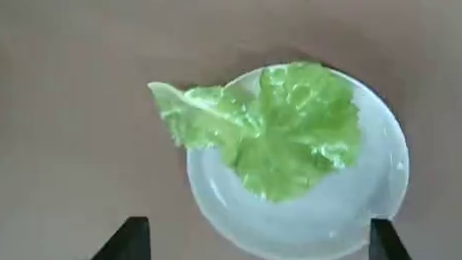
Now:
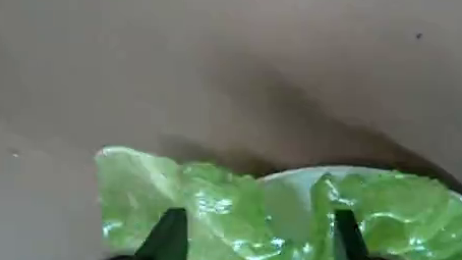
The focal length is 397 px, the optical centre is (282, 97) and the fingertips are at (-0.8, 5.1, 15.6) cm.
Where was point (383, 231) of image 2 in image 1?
[295, 92]
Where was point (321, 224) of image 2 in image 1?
[268, 100]
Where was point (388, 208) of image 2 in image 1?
[298, 81]
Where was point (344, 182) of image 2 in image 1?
[275, 73]
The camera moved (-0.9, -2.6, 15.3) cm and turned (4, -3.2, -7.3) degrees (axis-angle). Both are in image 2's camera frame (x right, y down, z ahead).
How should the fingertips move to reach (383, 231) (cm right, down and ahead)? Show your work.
In image 1: (295, 92)
Lens distortion: small
Without the rotation = (295, 92) rotated by (-4, 3.2, 7.3) degrees = (316, 123)
Disparity in y = 123 − 231 = -108 px
Pixels from centre = 123 − 97 = 26 px
Depth = (focal length × move down − pixels from centre × move ahead) ÷ disparity = (397 × (-2.6) − 26 × 15.3) ÷ (-108) = (-1032.2 − 397.8) ÷ (-108) = -1430 ÷ (-108) = 13.2 cm
Right of the camera = (x − centre x) × depth ÷ focal length = (383 − 282) × 13.2 ÷ 397 = 3.4 cm
Down from the camera = (y − centre y) × depth ÷ focal length = (231 − 97) × 13.2 ÷ 397 = 4.5 cm
Offset = (right, down, depth) − fingertips = (3.4, 4.5, 13.2) − (-0.8, 5.1, 15.6) = (4.2, -0.6, -2.4) cm
Between the fingers? maybe
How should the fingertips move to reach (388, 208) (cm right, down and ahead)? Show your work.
In image 1: (298, 81)
Lens distortion: small
Without the rotation = (298, 81) rotated by (-4, 3.2, 7.3) degrees = (320, 112)
Disparity in y = 112 − 208 = -96 px
Pixels from centre = 112 − 97 = 15 px
Depth = (focal length × move down − pixels from centre × move ahead) ÷ disparity = (397 × (-2.6) − 15 × 15.3) ÷ (-96) = (-1032.2 − 229.5) ÷ (-96) = -1261.7 ÷ (-96) = 13.1 cm
Right of the camera = (x − centre x) × depth ÷ focal length = (388 − 282) × 13.1 ÷ 397 = 3.5 cm
Down from the camera = (y − centre y) × depth ÷ focal length = (208 − 97) × 13.1 ÷ 397 = 3.7 cm
Offset = (right, down, depth) − fingertips = (3.5, 3.7, 13.1) − (-0.8, 5.1, 15.6) = (4.3, -1.4, -2.5) cm
Between the fingers? maybe
